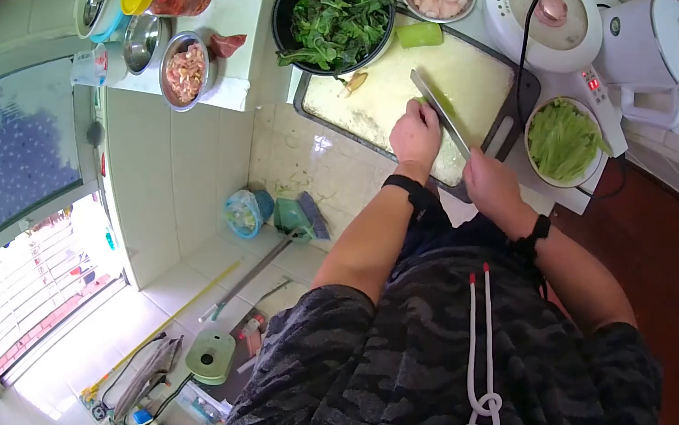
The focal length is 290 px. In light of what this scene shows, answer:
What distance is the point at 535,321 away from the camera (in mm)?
244

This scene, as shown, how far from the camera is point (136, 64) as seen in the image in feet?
1.485

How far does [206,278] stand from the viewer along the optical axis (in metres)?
1.272

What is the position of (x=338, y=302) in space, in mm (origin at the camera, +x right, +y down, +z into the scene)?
(-1, 95, 293)

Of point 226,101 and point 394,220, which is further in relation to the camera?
point 226,101

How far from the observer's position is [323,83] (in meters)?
0.528

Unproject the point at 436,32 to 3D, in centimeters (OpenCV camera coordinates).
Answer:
(16.2, -29.8, 38.5)

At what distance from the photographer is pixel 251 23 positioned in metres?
0.385

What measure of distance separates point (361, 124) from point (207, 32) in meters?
0.353

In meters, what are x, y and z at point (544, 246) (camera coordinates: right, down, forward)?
(0.280, 0.045, 0.313)

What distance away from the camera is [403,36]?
1.340ft

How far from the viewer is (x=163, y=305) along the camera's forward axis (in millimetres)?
1012

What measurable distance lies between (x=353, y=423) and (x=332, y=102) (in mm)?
526

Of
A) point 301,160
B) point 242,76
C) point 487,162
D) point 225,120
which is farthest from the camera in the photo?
point 301,160

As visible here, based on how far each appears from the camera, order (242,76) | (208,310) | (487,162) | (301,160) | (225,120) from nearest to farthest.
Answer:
(487,162) → (242,76) → (208,310) → (225,120) → (301,160)

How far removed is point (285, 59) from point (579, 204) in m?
0.615

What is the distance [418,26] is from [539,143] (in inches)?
11.01

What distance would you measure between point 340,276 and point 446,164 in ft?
1.022

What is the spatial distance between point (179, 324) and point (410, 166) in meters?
1.058

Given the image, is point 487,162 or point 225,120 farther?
point 225,120

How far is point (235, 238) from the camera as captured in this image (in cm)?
147.1

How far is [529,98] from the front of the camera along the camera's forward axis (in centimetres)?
38.7
